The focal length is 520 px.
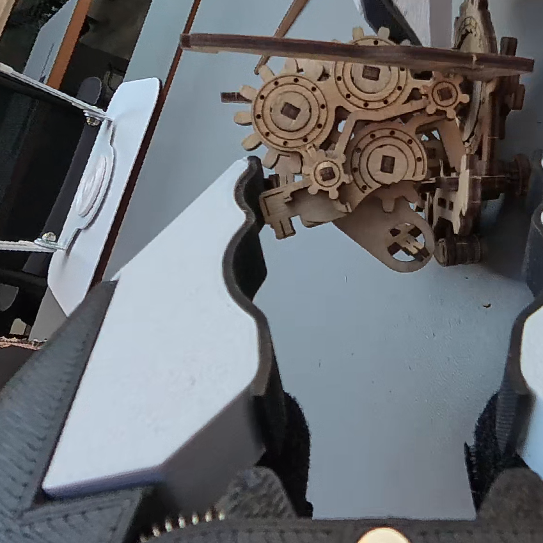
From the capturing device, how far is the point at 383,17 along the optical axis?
12.8cm

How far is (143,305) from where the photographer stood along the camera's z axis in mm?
95

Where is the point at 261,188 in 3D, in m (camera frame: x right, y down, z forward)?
(0.000, -0.021, 0.130)

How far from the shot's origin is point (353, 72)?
119mm

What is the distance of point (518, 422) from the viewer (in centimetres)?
6.9

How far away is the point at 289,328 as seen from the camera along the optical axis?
233mm

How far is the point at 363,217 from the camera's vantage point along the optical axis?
0.129 meters

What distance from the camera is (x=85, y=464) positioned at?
0.243 ft

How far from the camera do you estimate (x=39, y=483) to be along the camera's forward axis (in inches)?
2.90

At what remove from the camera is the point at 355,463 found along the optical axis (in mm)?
183

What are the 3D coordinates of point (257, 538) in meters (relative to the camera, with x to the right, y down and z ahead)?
(0.000, 0.026, 0.058)
